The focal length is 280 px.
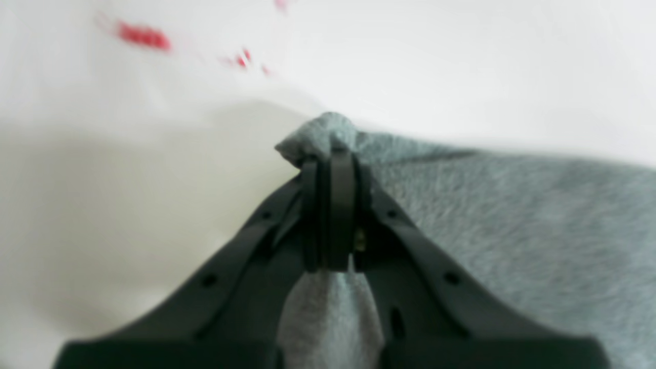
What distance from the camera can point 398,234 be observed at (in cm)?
7.6

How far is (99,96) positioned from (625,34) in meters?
0.26

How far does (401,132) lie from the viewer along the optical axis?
131mm

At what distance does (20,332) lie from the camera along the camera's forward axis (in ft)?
0.41

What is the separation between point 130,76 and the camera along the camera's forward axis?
0.13 m

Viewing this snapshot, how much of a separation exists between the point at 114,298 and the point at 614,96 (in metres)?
0.26

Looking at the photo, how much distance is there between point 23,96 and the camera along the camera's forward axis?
124 millimetres

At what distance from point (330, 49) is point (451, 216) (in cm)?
9.6

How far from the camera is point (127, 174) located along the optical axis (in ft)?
0.42

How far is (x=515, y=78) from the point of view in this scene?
0.13 meters

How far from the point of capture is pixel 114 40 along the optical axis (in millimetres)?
126

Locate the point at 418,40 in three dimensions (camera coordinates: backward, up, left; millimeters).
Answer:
(-132, 70, -41)

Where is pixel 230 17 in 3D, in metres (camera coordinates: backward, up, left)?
(-0.129, 0.079, 0.048)

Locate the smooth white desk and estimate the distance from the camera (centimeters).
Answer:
[128, 179], 12.7 centimeters

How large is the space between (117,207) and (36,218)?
0.122 feet

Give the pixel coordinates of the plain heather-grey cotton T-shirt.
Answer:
(512, 231)
